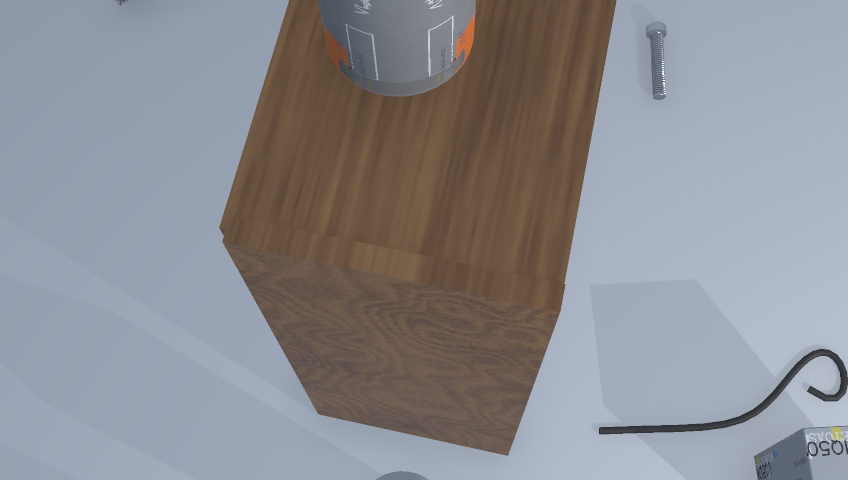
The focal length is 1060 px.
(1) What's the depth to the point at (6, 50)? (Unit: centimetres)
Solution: 100.6
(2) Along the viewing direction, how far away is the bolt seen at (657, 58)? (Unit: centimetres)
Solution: 97.5
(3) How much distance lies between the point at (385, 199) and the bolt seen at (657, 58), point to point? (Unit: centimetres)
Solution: 54.7
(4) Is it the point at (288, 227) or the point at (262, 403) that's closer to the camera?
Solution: point at (288, 227)
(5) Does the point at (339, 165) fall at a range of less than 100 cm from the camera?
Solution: yes
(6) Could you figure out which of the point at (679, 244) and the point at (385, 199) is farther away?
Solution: point at (679, 244)
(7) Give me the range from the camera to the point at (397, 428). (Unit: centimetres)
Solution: 85.9
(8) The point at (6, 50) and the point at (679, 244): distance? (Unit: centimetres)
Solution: 64.9
